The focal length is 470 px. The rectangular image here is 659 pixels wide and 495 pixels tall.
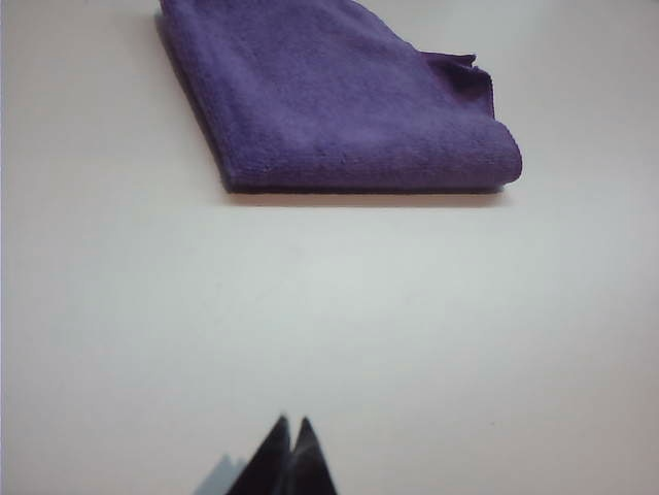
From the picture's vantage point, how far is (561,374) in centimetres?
20.5

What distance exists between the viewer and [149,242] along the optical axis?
0.594 feet

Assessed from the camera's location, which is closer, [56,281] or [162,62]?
[56,281]

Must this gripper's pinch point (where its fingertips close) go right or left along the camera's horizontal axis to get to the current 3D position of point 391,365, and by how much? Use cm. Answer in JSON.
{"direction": "right", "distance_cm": 3.0}

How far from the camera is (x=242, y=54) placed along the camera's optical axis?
24.9 centimetres

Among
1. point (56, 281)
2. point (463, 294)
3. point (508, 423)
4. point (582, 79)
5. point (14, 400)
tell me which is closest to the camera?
point (14, 400)

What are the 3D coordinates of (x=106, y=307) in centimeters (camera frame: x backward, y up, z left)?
(-16.1, -2.0, 7.9)

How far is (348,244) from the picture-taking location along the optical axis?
0.21m

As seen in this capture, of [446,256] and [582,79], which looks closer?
[446,256]

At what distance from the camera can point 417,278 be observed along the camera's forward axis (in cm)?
21.3

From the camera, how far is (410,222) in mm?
234

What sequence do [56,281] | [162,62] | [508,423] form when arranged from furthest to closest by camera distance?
[162,62] → [508,423] → [56,281]

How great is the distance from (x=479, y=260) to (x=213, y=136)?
0.471 ft

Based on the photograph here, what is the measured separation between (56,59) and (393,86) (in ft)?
0.59

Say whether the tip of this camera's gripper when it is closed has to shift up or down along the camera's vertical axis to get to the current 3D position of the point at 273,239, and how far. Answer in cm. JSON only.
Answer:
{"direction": "up", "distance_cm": 4.2}

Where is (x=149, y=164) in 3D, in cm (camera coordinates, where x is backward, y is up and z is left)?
(-20.4, 3.7, 8.2)

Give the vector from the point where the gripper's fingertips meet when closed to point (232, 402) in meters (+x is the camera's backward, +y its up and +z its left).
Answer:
(-0.060, -0.013, 0.026)

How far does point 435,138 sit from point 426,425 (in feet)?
0.46

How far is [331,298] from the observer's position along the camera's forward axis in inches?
7.55

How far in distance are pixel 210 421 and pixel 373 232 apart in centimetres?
11.1

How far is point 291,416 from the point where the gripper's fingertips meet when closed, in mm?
67

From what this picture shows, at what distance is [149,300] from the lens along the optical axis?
16.7cm

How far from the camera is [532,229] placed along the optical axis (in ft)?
0.86

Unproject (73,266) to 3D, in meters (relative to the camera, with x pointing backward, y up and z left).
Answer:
(-0.166, -0.006, 0.094)

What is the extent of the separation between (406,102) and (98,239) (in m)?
0.19

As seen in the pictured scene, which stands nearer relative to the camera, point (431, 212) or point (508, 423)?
point (508, 423)
